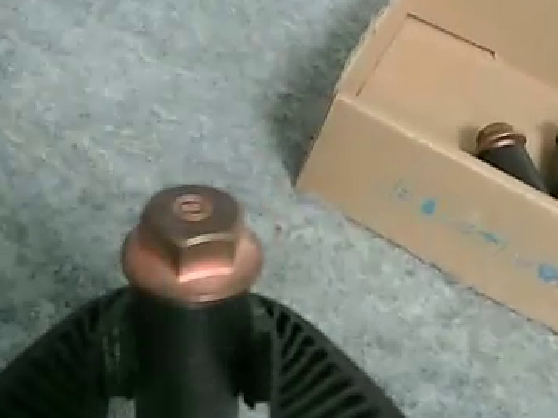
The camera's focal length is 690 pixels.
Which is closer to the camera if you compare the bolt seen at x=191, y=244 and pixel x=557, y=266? The bolt seen at x=191, y=244
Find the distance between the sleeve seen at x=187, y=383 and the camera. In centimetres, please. 11.0cm
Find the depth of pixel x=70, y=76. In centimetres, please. 27.2cm
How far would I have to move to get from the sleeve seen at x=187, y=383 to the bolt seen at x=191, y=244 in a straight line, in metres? 0.025m
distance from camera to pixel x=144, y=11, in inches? 12.2in
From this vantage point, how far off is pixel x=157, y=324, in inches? 4.2in
